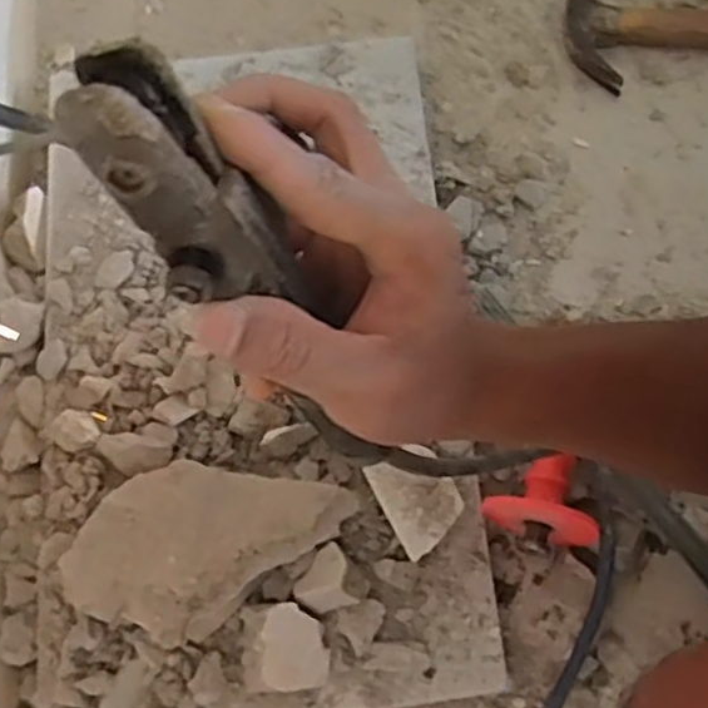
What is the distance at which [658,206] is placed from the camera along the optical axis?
636 mm

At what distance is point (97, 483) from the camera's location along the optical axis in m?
0.578

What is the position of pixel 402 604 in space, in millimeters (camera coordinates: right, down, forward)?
(33, 163, 560)

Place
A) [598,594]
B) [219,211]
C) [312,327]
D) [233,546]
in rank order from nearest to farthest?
1. [219,211]
2. [312,327]
3. [233,546]
4. [598,594]

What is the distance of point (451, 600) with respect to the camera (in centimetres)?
56.2

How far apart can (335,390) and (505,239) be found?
0.418 metres

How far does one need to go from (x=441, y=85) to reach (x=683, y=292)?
262mm

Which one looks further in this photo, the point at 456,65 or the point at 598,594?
the point at 456,65

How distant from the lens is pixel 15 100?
727 millimetres

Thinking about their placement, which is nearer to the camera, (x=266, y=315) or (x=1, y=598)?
(x=266, y=315)

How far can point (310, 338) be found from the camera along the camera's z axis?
252 millimetres

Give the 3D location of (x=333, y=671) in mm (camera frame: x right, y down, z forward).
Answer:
(-11, 201, 553)

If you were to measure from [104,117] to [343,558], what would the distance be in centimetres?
40.7

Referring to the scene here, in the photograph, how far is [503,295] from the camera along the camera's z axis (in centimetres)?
64.0

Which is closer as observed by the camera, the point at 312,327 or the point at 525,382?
the point at 312,327

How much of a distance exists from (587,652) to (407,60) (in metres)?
0.465

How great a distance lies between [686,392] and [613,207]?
347mm

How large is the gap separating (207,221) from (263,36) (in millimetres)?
545

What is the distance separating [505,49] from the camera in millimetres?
686

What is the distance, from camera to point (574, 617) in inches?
22.78

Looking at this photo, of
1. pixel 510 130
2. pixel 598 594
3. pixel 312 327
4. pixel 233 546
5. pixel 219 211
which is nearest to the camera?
pixel 219 211

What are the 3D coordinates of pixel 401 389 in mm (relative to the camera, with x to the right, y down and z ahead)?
(15, 11, 259)

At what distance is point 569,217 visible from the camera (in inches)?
25.43
